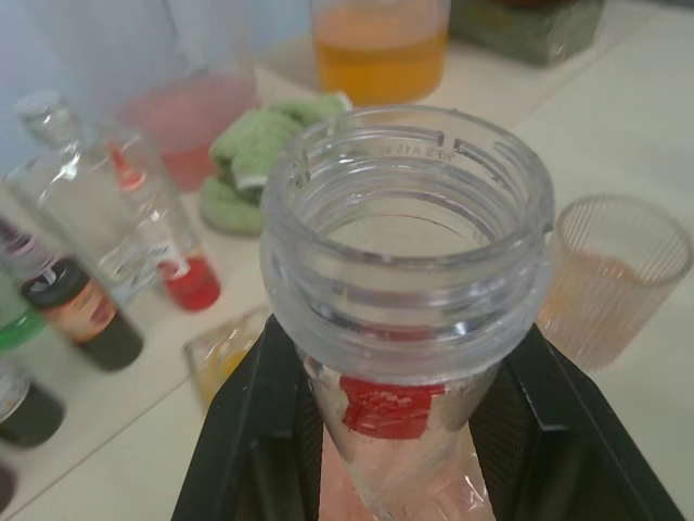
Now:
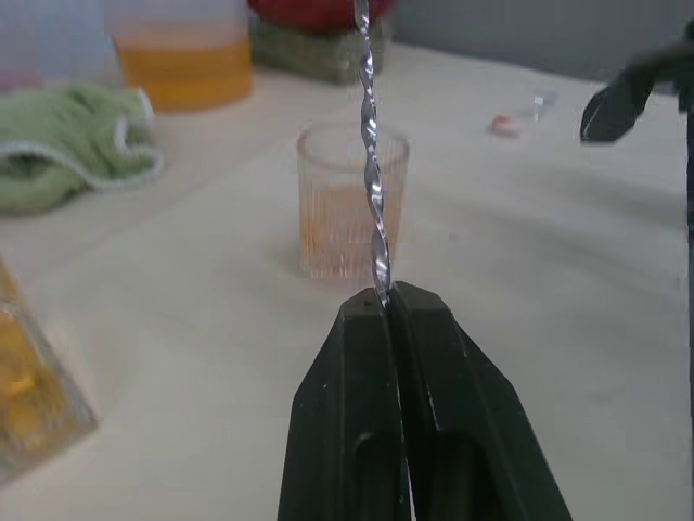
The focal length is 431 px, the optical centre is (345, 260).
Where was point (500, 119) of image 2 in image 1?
out of view
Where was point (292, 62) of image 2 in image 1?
[488, 38]
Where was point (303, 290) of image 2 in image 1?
hidden
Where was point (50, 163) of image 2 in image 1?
hidden
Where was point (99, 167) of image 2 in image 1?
hidden
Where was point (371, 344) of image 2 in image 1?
on the gripper
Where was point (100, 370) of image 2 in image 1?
hidden
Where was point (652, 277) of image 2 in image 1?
out of view
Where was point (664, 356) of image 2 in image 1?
out of view
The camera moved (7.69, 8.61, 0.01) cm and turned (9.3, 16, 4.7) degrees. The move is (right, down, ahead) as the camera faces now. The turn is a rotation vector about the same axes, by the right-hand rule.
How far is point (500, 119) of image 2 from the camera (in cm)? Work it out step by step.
In image 1: out of view, so can't triangulate
Estimated depth ~ 50.6 cm
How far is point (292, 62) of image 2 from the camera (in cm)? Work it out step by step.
In image 1: (488, 38)
Lens distortion: small
Without the rotation = (488, 38) rotated by (-9.3, -16, -4.7) degrees = (344, 123)
Disparity in y = 123 - 62 = 61 px
Pixels from centre = 123 - 260 = -137 px
Depth = (focal length * move down - pixels from centre * move ahead) / disparity = (431 * 8.61 - (-137) * 0.01) / 61 = (3710.91 - (-1.37)) / 61 = 3712.28 / 61 = 60.9 cm
